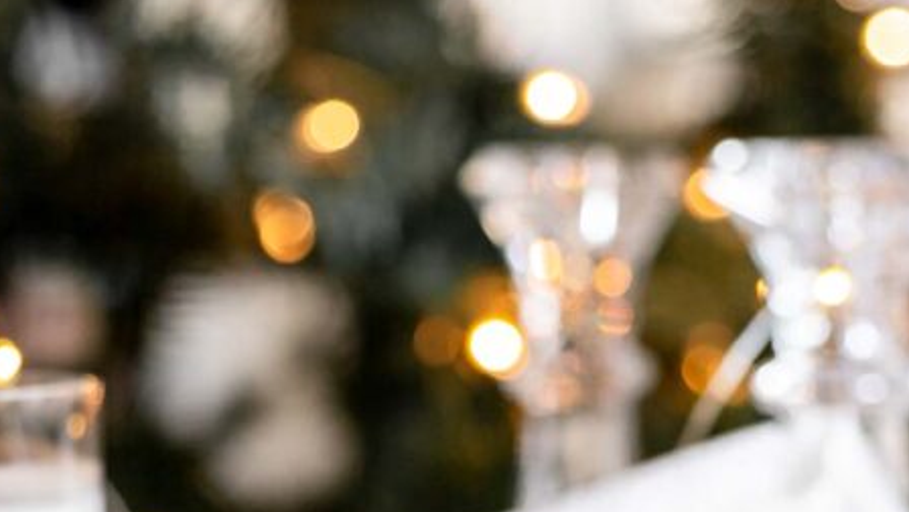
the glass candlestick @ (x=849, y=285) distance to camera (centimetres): 86.5
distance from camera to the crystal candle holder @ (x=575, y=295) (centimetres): 91.0
